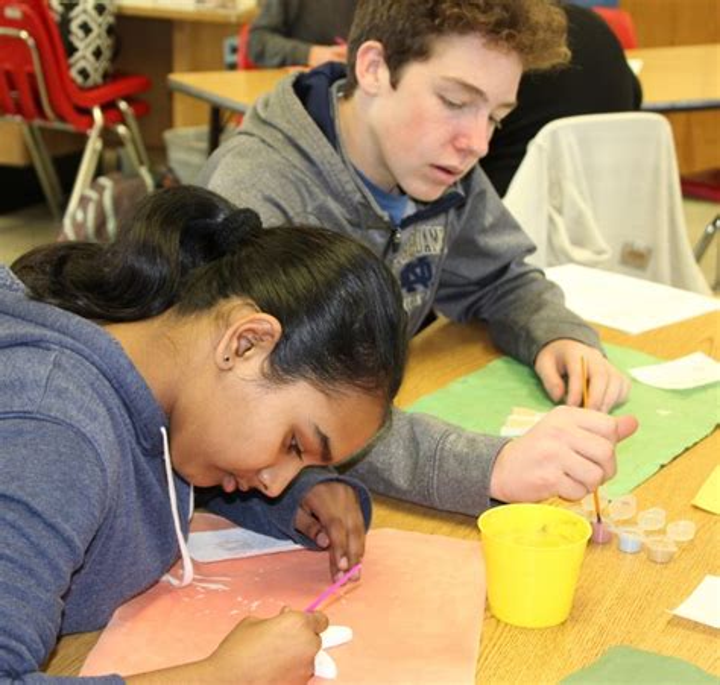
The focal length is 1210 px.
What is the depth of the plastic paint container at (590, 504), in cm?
133.4
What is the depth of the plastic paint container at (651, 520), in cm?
128.4
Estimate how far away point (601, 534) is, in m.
1.261
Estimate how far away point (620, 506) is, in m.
1.305
